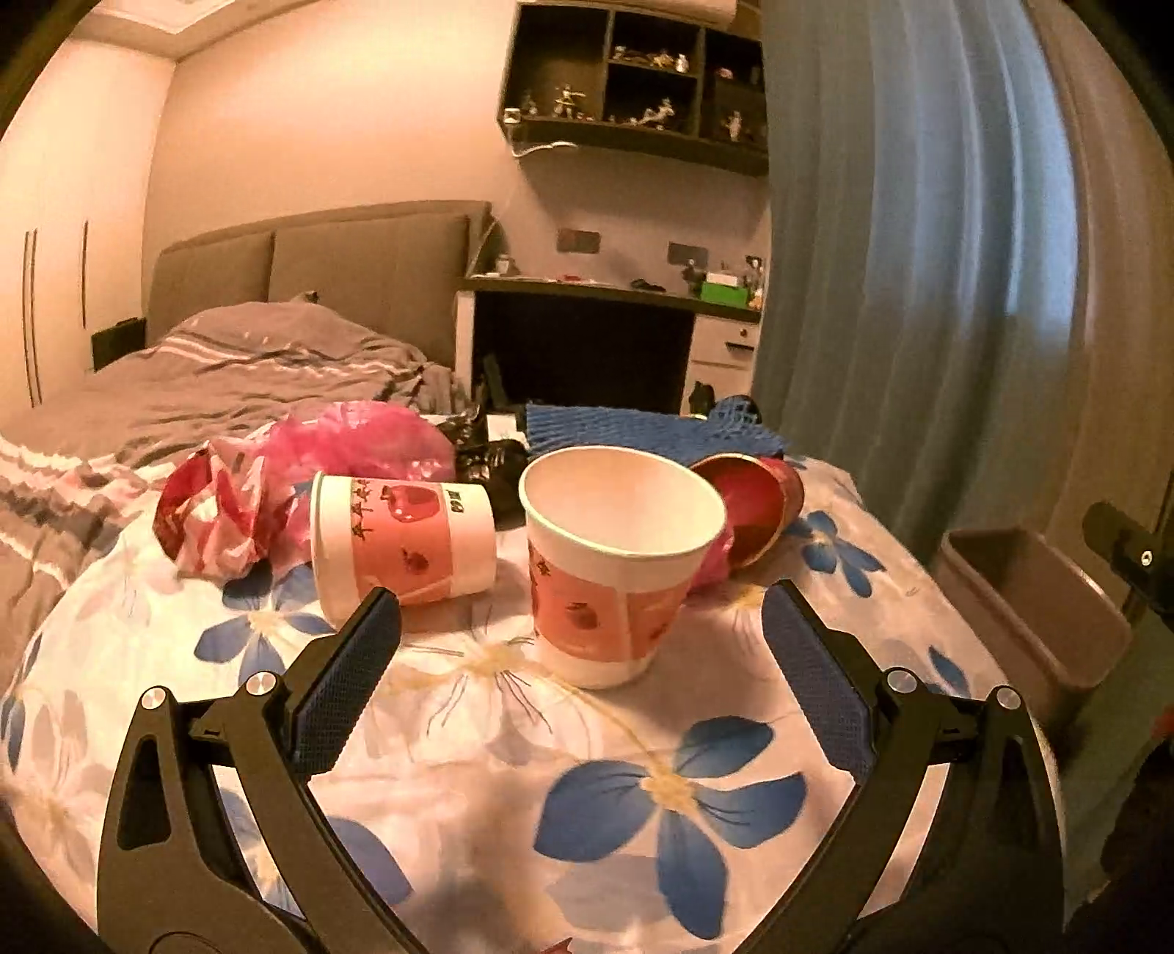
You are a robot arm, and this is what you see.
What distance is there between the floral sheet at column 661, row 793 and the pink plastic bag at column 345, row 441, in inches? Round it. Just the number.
9
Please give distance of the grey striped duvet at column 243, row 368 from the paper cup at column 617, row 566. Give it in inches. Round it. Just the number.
59
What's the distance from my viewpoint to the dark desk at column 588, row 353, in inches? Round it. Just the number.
61
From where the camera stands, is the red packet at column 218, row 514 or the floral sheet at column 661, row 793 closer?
floral sheet
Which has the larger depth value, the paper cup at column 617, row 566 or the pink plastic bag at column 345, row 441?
pink plastic bag
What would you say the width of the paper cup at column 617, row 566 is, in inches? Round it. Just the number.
2
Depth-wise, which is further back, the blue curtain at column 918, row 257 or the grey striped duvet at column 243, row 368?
grey striped duvet
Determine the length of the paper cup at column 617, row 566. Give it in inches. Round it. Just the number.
4
